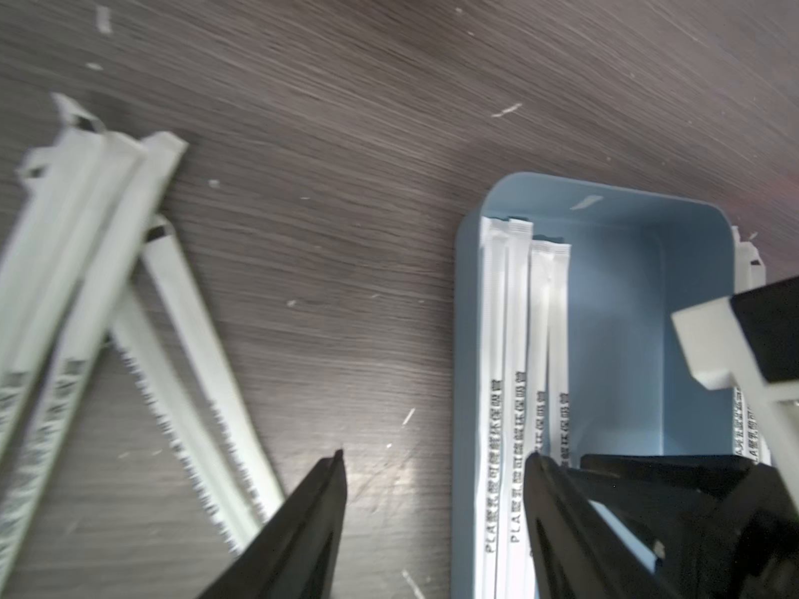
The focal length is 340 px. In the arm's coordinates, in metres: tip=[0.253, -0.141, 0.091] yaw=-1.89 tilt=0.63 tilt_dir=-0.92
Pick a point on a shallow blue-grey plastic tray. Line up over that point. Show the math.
Shallow blue-grey plastic tray: at (651, 256)
Spot straight below the gripper: (365, 403)
Offset right in the picture ≈ 0.203 m
Offset up in the picture ≈ 0.077 m
Picture right, in the arm's axes = (cos(yaw), sin(yaw)) = (cos(-1.89), sin(-1.89)) = (-0.314, -0.949)
Picture up, in the arm's axes = (-sin(yaw), cos(yaw)) = (0.949, -0.314)
Move = offset right × picture right + offset up × picture up = 0.203 × (-0.314, -0.949) + 0.077 × (0.949, -0.314) = (0.009, -0.217) m
Goal = tip + move = (0.253, -0.141) + (0.009, -0.217) = (0.262, -0.358) m
Length of the move = √(0.009² + (-0.217)²) = 0.217 m
Lined up before the move (within 0.02 m)? 0.217 ≥ 0.02, so no
